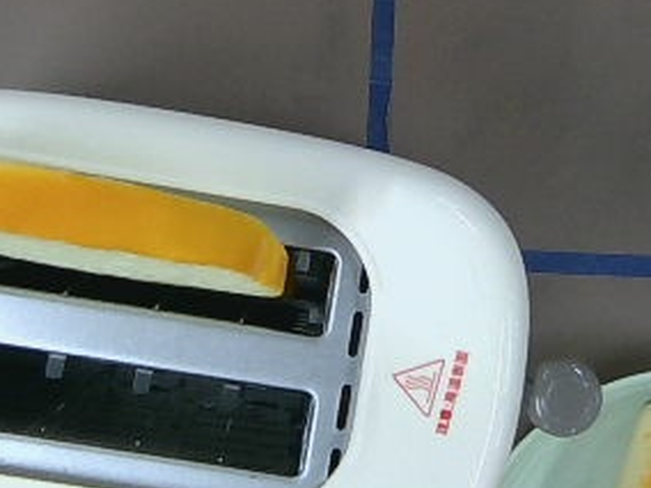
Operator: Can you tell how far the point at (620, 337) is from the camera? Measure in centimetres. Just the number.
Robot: 48.4
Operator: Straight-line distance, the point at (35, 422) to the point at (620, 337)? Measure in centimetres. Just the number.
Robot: 26.7
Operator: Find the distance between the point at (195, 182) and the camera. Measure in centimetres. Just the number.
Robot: 31.4
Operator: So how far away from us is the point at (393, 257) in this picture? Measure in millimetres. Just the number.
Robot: 314
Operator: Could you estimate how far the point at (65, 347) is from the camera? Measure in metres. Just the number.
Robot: 0.321
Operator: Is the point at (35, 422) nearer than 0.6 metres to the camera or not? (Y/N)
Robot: Y
